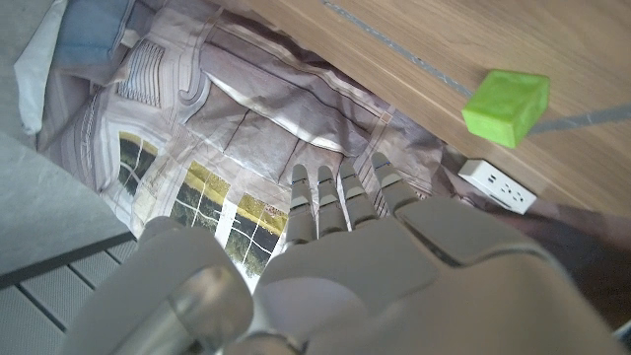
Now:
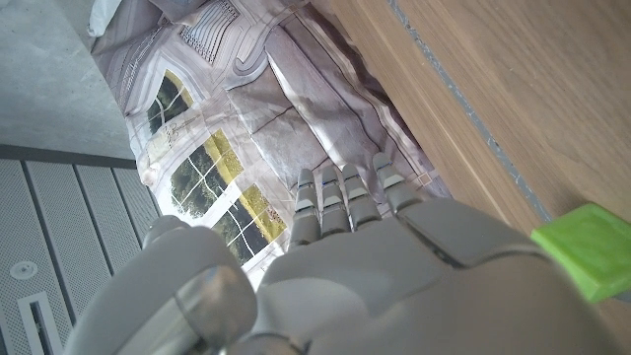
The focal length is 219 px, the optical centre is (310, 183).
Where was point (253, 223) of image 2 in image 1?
[259, 226]
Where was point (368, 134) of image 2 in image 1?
[324, 102]
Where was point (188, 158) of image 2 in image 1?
[176, 199]
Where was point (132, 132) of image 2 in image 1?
[113, 204]
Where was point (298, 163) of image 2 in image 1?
[275, 156]
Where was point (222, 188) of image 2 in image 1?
[218, 211]
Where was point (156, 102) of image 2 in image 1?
[122, 166]
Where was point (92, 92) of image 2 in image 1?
[54, 188]
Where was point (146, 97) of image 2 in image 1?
[111, 166]
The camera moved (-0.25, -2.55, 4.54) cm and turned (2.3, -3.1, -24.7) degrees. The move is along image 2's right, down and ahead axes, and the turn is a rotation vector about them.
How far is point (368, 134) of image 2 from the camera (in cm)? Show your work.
In image 1: (324, 102)
Lens distortion: small, but non-square pixels can throw off triangulation
Depth by eye ~ 60.5 cm
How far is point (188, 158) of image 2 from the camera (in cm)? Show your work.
In image 1: (176, 199)
Lens distortion: small
Corrected for the turn = (176, 199) rotated by (-2.3, 3.1, 24.7) degrees = (195, 154)
Disparity in x = 195 - 188 = 7 px, too small to triangulate
Depth by eye ~ 65.1 cm
